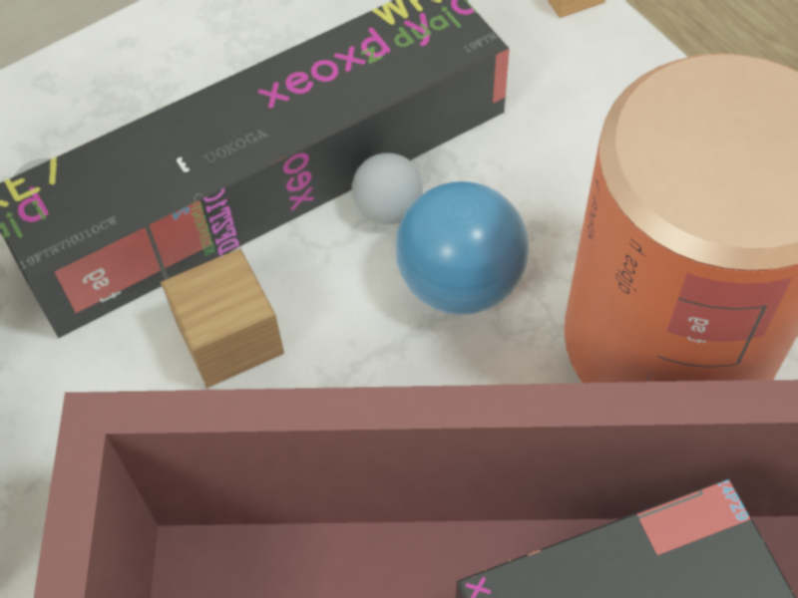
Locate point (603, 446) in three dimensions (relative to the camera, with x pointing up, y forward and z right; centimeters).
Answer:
(-4.1, 33.1, 5.7)

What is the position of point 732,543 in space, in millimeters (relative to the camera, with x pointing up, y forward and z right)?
(-63, 307, 86)

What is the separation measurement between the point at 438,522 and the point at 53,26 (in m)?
0.57

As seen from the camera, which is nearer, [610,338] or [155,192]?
[610,338]

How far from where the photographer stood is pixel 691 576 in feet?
0.99

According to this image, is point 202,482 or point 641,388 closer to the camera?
point 641,388

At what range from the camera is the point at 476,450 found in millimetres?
333

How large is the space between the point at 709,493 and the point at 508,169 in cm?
17.9

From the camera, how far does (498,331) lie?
0.42m

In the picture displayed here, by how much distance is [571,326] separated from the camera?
15.62 inches

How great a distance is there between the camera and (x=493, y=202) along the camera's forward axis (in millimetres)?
396

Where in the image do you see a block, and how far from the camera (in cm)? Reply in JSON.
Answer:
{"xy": [223, 317], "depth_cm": 39.2}

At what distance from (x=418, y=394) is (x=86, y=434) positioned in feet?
0.30

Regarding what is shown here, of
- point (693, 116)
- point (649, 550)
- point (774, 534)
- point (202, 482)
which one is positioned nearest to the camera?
point (649, 550)

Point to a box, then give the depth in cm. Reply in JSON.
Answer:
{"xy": [246, 154], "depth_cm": 41.4}

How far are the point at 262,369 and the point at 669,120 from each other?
0.549 ft

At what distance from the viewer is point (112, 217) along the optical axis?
402mm

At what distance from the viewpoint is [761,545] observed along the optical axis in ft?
1.00

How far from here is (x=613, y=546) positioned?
307 millimetres
